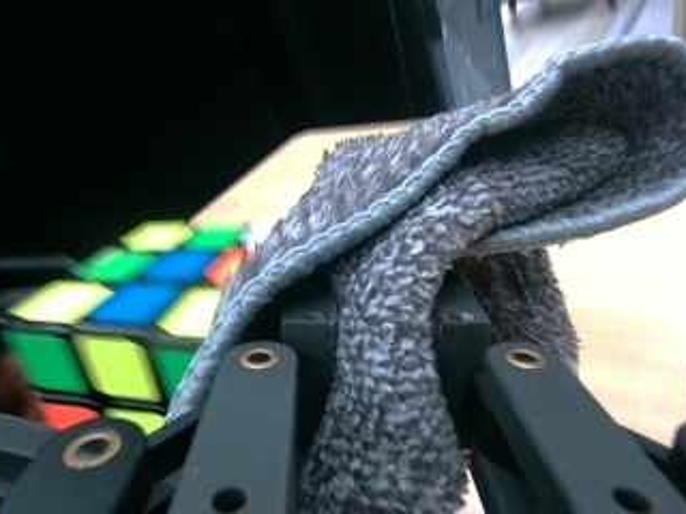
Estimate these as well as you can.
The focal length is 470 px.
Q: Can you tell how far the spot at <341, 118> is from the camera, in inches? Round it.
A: About 61 inches
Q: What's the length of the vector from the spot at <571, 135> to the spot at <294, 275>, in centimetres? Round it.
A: About 5 centimetres
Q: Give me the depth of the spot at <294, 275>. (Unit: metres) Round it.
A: About 0.08 metres
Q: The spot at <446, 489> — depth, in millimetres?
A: About 65 millimetres
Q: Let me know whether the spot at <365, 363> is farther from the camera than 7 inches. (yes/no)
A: No
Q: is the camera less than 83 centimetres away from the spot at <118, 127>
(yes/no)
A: No
